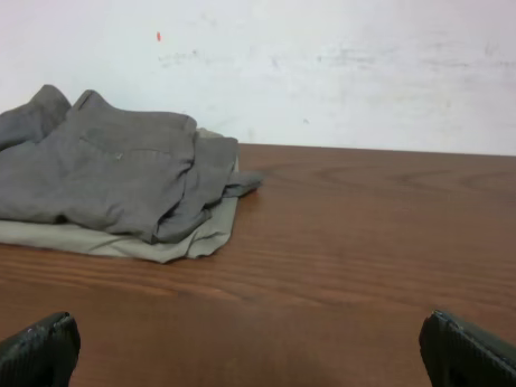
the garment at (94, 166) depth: 43.4 cm.
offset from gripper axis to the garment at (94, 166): 19.0 cm to the left and 8.0 cm down.
